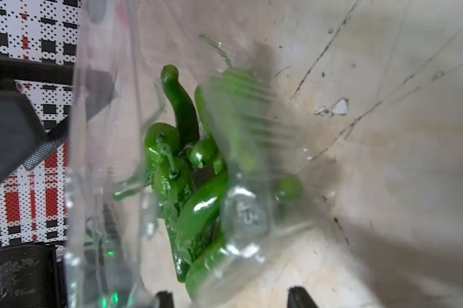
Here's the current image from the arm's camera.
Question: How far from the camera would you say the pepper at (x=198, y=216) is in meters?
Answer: 0.12 m

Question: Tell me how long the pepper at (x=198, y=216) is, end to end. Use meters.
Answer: 0.04 m

